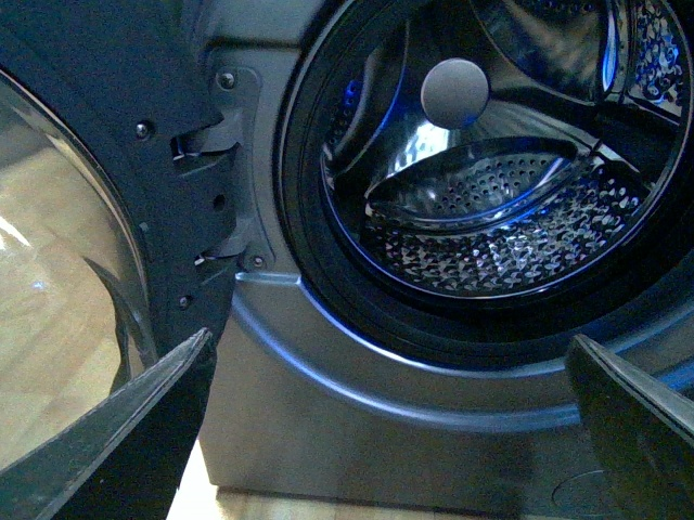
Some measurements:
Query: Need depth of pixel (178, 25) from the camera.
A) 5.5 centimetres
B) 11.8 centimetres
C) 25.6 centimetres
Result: C) 25.6 centimetres
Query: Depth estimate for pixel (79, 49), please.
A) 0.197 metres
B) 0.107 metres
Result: A) 0.197 metres
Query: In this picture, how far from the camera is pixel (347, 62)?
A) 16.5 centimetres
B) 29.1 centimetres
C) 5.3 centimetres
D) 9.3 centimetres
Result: B) 29.1 centimetres
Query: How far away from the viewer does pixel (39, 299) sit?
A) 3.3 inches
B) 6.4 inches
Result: B) 6.4 inches
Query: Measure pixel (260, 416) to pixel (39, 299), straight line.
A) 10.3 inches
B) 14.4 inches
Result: B) 14.4 inches
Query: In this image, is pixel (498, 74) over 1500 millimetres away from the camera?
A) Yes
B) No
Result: B) No
